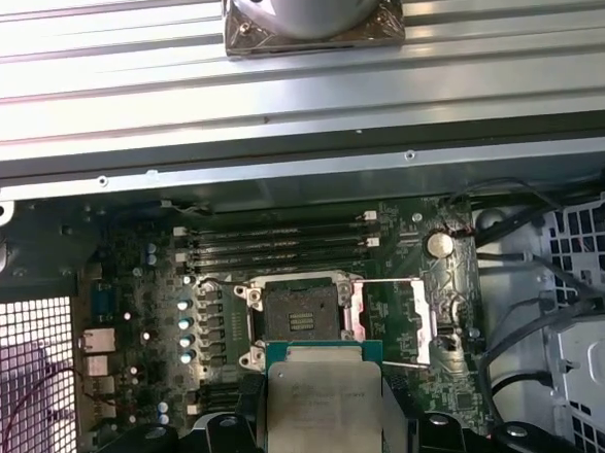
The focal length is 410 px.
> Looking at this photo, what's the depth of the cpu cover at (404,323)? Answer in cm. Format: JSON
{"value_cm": 32.0}
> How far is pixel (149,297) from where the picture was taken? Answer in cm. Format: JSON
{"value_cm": 32.4}
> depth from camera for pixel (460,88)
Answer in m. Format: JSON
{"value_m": 0.362}
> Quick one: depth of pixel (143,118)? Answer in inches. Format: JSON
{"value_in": 14.3}
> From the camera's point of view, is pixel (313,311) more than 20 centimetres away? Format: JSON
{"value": true}
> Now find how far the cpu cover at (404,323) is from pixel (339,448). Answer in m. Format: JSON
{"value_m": 0.183}
